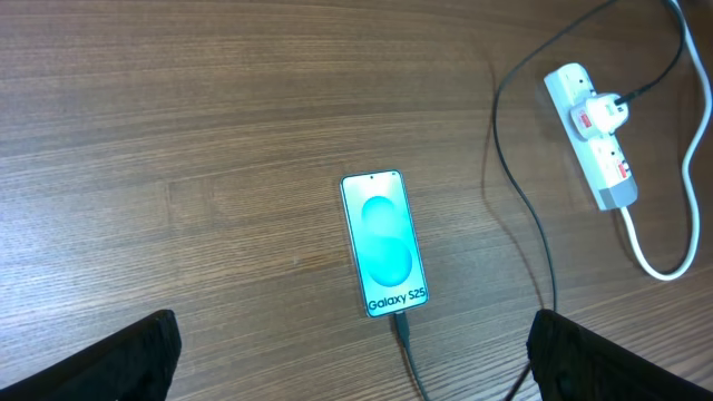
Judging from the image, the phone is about 144 millimetres long.
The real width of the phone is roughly 70 millimetres.
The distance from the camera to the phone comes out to 377 millimetres.
